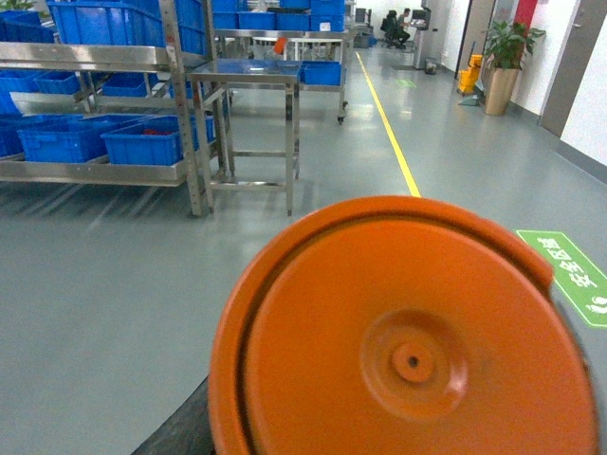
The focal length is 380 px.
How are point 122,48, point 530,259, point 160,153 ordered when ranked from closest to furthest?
point 530,259, point 122,48, point 160,153

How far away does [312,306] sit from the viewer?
0.084 meters

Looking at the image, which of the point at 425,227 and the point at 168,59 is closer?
the point at 425,227

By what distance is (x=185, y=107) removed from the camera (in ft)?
6.142

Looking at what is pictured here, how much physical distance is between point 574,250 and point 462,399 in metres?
2.394

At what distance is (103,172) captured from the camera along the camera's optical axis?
1941 mm

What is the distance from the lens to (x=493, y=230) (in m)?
0.079

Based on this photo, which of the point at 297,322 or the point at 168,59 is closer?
the point at 297,322

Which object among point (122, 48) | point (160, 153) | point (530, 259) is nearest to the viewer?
point (530, 259)

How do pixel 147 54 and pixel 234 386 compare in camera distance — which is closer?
pixel 234 386

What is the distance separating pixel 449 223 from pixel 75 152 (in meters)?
2.297

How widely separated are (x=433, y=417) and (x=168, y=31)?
1998 millimetres

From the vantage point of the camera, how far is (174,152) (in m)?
1.970

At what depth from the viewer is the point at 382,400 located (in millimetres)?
80

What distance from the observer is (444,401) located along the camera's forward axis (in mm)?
79

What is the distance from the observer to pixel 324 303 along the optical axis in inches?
3.34

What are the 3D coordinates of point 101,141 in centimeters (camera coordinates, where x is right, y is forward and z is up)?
(-116.3, 209.8, 52.1)

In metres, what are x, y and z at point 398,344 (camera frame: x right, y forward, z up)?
(0.019, 0.084, -0.024)

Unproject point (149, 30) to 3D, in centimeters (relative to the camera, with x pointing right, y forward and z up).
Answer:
(-75.3, 176.3, 95.5)

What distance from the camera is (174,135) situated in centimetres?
194.6

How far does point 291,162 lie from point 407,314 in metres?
2.073

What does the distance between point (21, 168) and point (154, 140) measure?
0.721 m

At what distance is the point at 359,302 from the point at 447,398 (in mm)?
26
